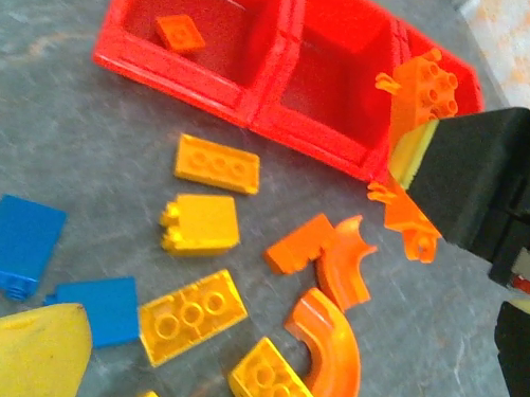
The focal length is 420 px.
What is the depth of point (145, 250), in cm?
26.9
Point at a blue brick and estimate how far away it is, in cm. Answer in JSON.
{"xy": [11, 253], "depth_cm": 20.2}
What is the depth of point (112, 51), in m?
0.28
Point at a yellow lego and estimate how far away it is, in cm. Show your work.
Position in the image: (185, 317)
Edges: (141, 339), (238, 295)
Apparent size = sqrt((238 - 141)^2 + (339 - 295)^2) = 107 px
Real size ≈ 6.3 cm
Depth = focal length * real size / apparent size = 420 * 6.3 / 107 = 24.7 cm
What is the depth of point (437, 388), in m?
0.34
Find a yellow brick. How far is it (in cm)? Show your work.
Position in the image: (203, 162)
Edges: (177, 154), (258, 176)
Apparent size = sqrt((258 - 177)^2 + (176 - 154)^2) = 84 px
Real size ≈ 6.5 cm
Depth = focal length * real size / apparent size = 420 * 6.5 / 84 = 32.5 cm
